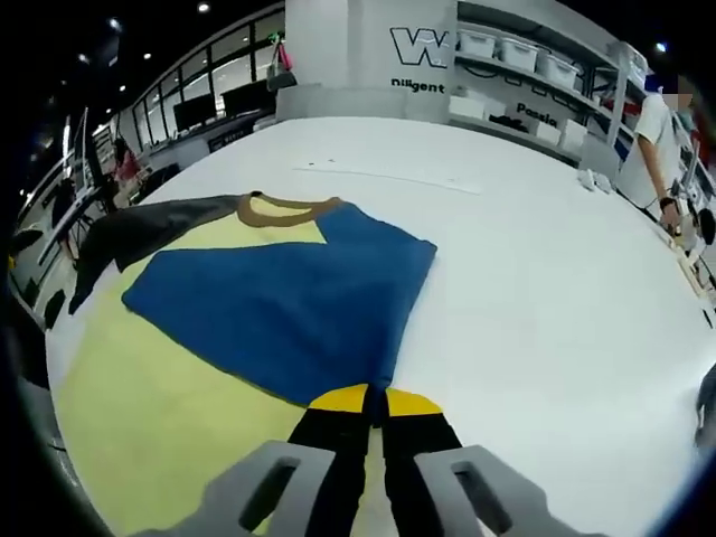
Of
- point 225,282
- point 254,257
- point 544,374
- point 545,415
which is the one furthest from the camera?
point 254,257

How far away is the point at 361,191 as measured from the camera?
0.28 metres

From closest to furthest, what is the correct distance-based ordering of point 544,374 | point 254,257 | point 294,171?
point 544,374 → point 254,257 → point 294,171

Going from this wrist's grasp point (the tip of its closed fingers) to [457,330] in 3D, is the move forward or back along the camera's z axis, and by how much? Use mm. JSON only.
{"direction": "forward", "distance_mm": 22}

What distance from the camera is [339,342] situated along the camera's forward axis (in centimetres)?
13.4

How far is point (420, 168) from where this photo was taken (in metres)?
0.35

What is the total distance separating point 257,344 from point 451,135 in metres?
0.70

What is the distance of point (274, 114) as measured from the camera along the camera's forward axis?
185.9cm

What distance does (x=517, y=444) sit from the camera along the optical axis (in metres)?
0.09

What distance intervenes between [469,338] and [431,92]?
8.390 ft

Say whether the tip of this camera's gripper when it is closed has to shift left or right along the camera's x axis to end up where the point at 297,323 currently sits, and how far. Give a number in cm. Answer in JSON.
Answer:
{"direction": "left", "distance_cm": 5.7}

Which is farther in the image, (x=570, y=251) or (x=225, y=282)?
(x=570, y=251)

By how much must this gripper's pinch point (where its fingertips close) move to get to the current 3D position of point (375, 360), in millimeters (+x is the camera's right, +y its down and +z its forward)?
(-9, -10, -1)

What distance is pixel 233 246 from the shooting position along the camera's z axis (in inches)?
7.95

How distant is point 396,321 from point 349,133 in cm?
56.2

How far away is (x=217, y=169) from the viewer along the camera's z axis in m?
0.41

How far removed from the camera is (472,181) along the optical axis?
0.32m

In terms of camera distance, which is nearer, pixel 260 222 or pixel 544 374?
pixel 544 374

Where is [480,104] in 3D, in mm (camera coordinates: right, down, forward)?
(851, -1356, 1306)

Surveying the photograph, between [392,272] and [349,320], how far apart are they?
0.163 feet

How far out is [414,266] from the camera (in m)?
0.18

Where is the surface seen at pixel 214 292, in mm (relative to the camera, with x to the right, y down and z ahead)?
(-124, 10, 159)

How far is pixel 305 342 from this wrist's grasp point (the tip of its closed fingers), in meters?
0.05

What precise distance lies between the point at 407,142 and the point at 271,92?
2.31 metres

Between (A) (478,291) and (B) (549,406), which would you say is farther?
(A) (478,291)

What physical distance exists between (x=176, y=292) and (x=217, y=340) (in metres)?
0.08

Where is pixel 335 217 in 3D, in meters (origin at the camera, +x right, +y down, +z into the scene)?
(-0.035, -0.062, 0.227)
